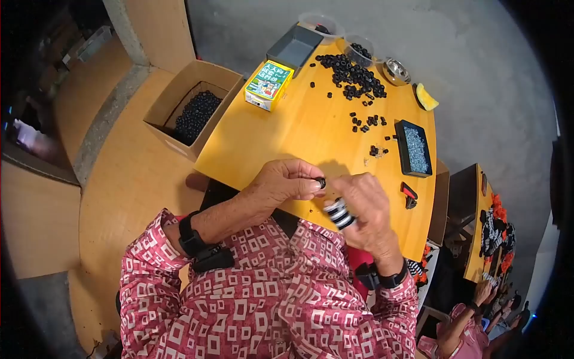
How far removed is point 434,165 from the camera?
1.428ft

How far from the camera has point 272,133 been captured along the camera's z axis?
1.160 feet

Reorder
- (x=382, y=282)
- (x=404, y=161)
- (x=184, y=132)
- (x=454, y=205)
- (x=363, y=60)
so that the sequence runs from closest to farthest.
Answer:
(x=382, y=282) → (x=404, y=161) → (x=363, y=60) → (x=184, y=132) → (x=454, y=205)

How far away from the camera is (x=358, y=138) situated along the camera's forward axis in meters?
0.386

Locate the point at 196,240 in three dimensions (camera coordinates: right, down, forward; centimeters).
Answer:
(-12.3, 8.3, 23.0)

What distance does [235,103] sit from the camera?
0.345 metres

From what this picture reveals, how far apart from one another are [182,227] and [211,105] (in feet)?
2.473

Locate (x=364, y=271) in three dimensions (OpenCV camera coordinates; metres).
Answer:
(0.152, 0.168, 0.292)

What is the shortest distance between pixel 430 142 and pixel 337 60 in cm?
39.4

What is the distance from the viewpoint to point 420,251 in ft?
1.207

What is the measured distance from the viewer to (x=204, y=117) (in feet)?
2.591

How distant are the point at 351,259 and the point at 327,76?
461 millimetres

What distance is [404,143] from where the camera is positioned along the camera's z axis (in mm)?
389

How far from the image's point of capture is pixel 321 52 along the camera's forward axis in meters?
0.421

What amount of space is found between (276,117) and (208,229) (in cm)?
25.2

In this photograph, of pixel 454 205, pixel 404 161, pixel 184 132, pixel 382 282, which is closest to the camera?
pixel 382 282

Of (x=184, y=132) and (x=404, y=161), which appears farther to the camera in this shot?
(x=184, y=132)

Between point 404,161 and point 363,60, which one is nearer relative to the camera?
point 404,161

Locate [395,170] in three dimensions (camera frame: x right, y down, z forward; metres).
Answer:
(0.273, -0.028, 0.391)

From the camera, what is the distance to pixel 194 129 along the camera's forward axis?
77.8 cm

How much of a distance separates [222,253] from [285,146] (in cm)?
22.4

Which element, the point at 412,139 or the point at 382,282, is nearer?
the point at 382,282

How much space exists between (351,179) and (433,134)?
1.678ft
